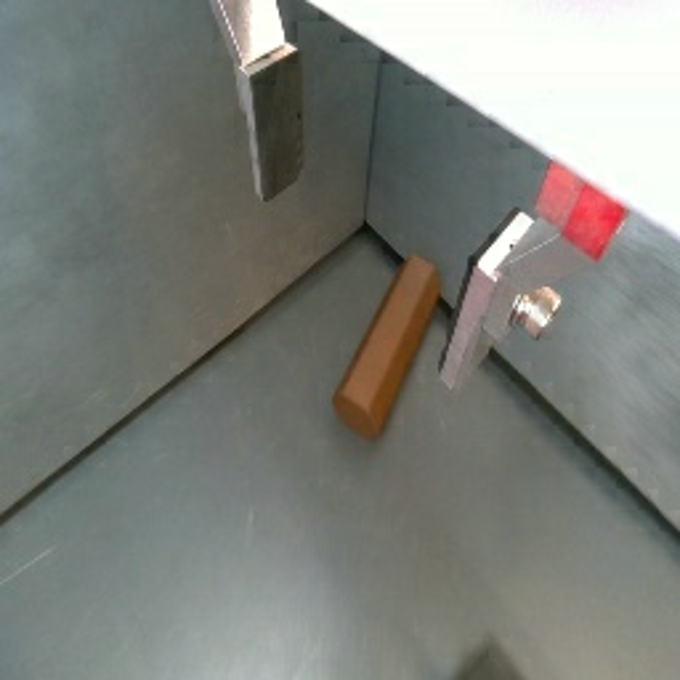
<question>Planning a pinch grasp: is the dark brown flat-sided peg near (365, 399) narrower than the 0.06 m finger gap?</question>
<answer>Yes.</answer>
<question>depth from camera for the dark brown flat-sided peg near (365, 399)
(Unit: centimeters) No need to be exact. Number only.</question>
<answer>24</answer>
